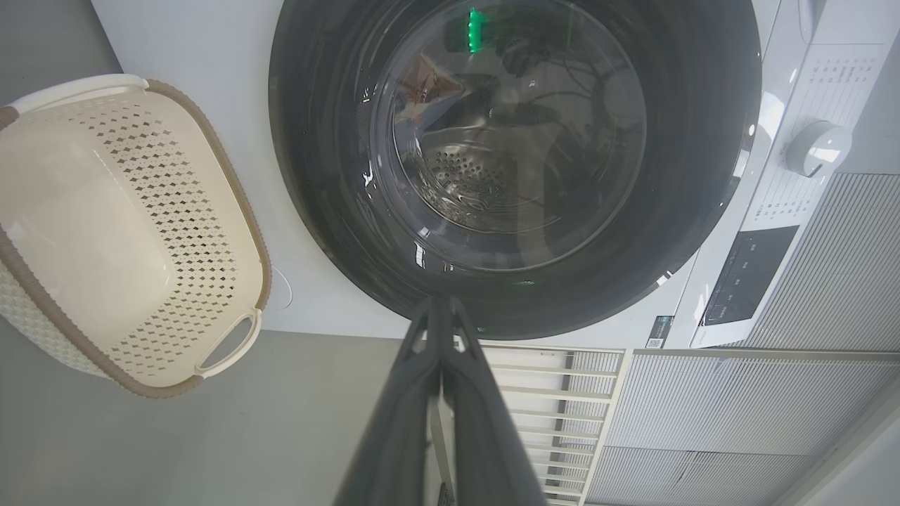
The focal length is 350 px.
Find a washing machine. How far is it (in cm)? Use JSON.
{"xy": [526, 155], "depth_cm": 37.0}
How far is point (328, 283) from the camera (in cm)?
48.0
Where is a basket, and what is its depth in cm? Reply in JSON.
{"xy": [136, 268], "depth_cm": 39.8}
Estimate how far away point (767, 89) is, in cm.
28.6
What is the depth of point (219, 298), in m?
0.44
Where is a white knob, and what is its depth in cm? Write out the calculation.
Pixel: (820, 146)
Edges: (807, 176), (830, 123)
Size in pixels = sqrt((830 - 807)^2 + (176 - 123)^2) = 58 px
Actual size: about 4.7 cm
Depth = focal length * actual size / size in pixels = 350 * 4.7 / 58 = 28.4 cm
